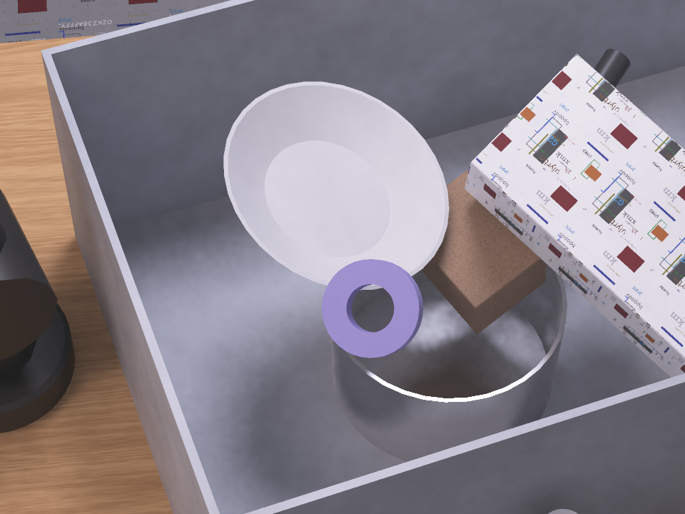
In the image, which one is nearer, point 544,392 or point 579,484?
point 579,484

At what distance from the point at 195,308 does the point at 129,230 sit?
0.303 ft

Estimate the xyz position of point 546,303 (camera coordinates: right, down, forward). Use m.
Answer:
(0.150, 0.035, 1.467)

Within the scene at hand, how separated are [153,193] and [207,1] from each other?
121.9cm

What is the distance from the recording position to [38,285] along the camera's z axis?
1.358 m

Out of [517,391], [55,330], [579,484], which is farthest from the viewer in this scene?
[55,330]

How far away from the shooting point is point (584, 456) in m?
1.264

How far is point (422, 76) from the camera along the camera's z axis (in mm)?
1554

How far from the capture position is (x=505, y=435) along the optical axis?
1.209 metres

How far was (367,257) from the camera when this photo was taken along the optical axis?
54.15 inches

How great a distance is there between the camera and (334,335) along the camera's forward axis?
1.311 metres

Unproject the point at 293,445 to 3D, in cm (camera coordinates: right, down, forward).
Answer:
(-3.6, 13.8, 145.5)

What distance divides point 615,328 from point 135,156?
0.388 metres

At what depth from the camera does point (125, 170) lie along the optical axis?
151.7cm

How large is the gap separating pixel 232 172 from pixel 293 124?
2.96 inches

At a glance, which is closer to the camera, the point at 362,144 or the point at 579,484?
the point at 579,484

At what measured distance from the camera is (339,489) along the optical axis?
1187 millimetres

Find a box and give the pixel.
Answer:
(481,262)
